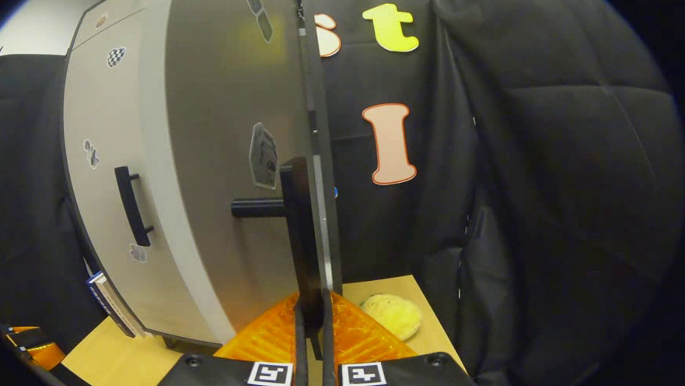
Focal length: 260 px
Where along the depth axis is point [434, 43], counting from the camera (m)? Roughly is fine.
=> Around 0.77 m.
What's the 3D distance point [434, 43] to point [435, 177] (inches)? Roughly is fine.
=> Best guess: 24 in.
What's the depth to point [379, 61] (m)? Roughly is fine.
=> The camera is 0.76 m from point [379, 61].
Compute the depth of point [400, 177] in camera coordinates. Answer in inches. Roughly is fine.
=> 35 in, roughly.
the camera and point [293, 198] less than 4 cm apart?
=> no
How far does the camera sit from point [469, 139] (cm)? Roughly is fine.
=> The camera is 82 cm from point [469, 139].
